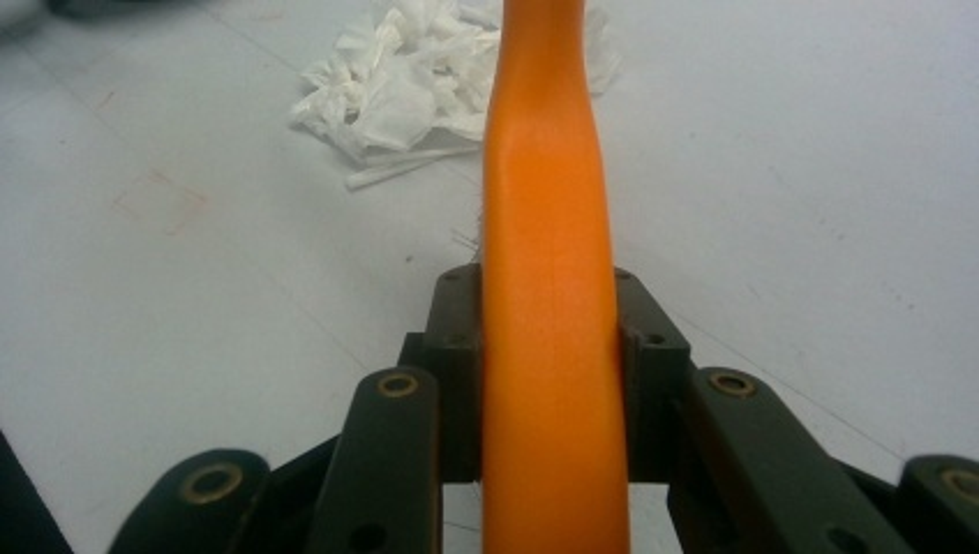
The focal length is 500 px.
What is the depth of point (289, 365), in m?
0.192
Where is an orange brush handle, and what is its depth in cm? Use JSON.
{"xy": [555, 478], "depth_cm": 7.3}
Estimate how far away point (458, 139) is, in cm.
23.8
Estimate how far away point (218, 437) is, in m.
0.181
